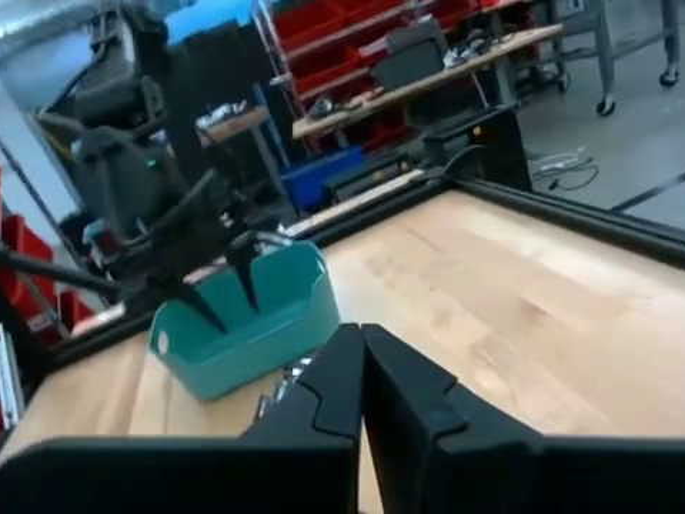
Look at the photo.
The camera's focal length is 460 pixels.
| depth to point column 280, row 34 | 3.67 m |
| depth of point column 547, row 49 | 4.35 m |
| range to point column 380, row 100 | 2.90 m |
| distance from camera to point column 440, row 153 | 2.55 m |
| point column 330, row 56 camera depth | 3.73 m |
